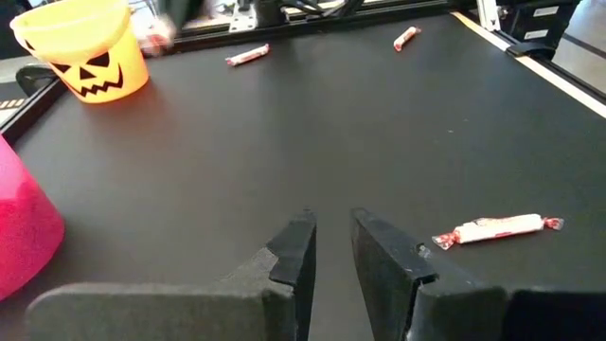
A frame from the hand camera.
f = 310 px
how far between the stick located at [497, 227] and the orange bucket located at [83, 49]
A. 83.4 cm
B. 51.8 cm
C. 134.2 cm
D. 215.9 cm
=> B.
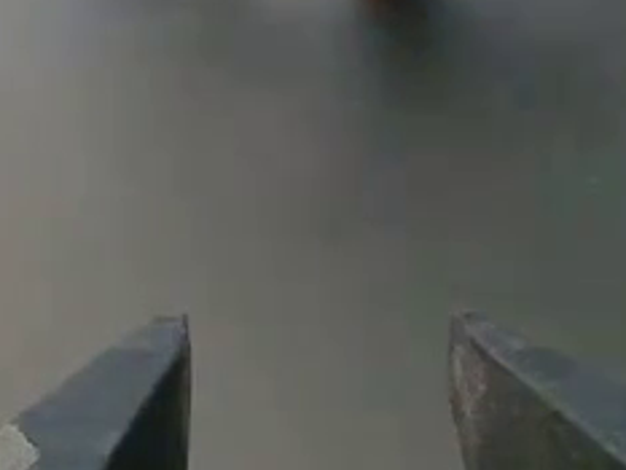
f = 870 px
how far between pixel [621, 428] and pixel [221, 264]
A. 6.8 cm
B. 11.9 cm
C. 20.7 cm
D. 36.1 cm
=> C.
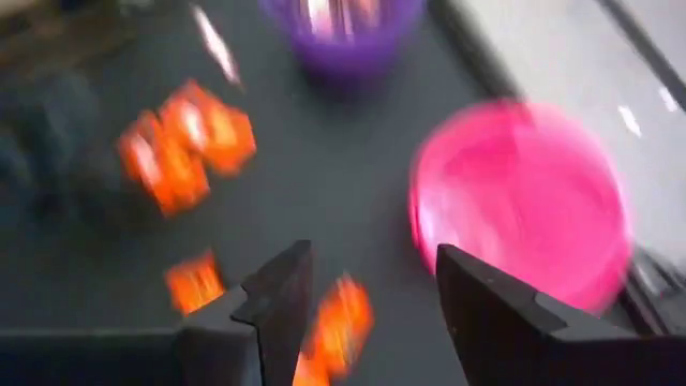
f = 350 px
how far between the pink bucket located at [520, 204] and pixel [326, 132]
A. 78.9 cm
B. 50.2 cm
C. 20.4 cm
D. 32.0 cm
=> C.
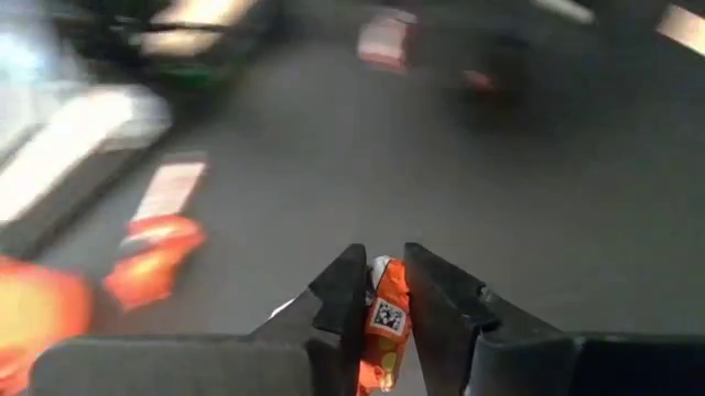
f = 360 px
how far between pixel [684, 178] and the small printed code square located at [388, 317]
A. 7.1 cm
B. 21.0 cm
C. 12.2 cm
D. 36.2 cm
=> B.
